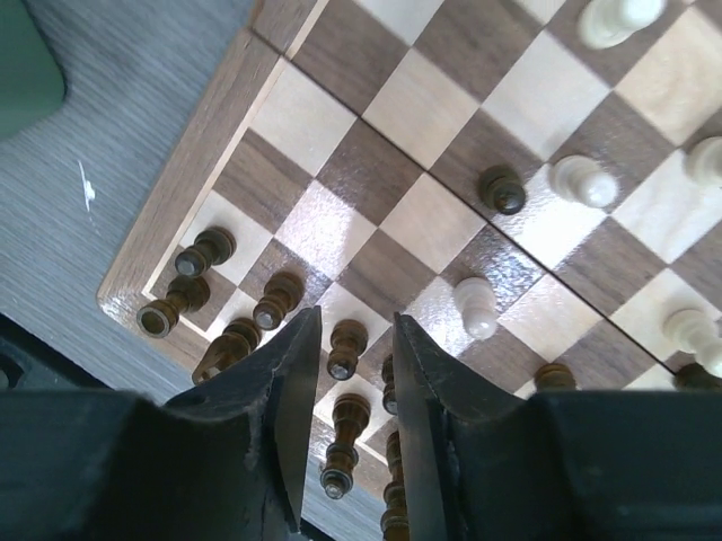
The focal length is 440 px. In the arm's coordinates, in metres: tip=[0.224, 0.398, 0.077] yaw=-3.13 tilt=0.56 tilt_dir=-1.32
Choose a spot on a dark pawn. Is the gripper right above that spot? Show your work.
Dark pawn: at (344, 344)
Going straight down, the gripper lands at: (368, 287)
Gap right in the image ≈ -0.008 m
Gap up in the image ≈ -0.021 m
Image right, in the arm's axes = (cos(yaw), sin(yaw)) = (cos(-3.13), sin(-3.13)) = (-1.000, -0.012)
Image up, in the arm's axes = (-sin(yaw), cos(yaw)) = (0.012, -1.000)
Move = gap right × image right + gap up × image up = -0.008 × (-1.000, -0.012) + (-0.021) × (0.012, -1.000) = (0.008, 0.021) m
Goal = tip + move = (0.224, 0.398) + (0.008, 0.021) = (0.232, 0.419) m
Length of the move = √(0.008² + 0.021²) = 0.022 m
Lined up (within 0.02 m)? 0.022 ≥ 0.02, so no
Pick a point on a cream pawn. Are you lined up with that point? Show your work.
Cream pawn: at (476, 304)
Going straight down, the gripper lands at: (368, 287)
Gap right in the image ≈ 0.041 m
Gap up in the image ≈ 0.003 m
Image right, in the arm's axes = (cos(yaw), sin(yaw)) = (cos(-3.13), sin(-3.13)) = (-1.000, -0.012)
Image up, in the arm's axes = (-sin(yaw), cos(yaw)) = (0.012, -1.000)
Move = gap right × image right + gap up × image up = 0.041 × (-1.000, -0.012) + 0.003 × (0.012, -1.000) = (-0.041, -0.003) m
Goal = tip + move = (0.224, 0.398) + (-0.041, -0.003) = (0.183, 0.395) m
Length of the move = √((-0.041)² + (-0.003)²) = 0.041 m
Lined up (within 0.02 m)? 0.041 ≥ 0.02, so no
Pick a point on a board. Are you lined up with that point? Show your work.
Board: at (192, 192)
Going straight down, the gripper lands at: (368, 287)
Gap right in the image ≈ -0.072 m
Gap up in the image ≈ 0.038 m
Image right, in the arm's axes = (cos(yaw), sin(yaw)) = (cos(-3.13), sin(-3.13)) = (-1.000, -0.012)
Image up, in the arm's axes = (-sin(yaw), cos(yaw)) = (0.012, -1.000)
Move = gap right × image right + gap up × image up = -0.072 × (-1.000, -0.012) + 0.038 × (0.012, -1.000) = (0.072, -0.037) m
Goal = tip + move = (0.224, 0.398) + (0.072, -0.037) = (0.296, 0.361) m
Length of the move = √(0.072² + (-0.037)²) = 0.081 m
Lined up (within 0.02 m)? 0.081 ≥ 0.02, so no
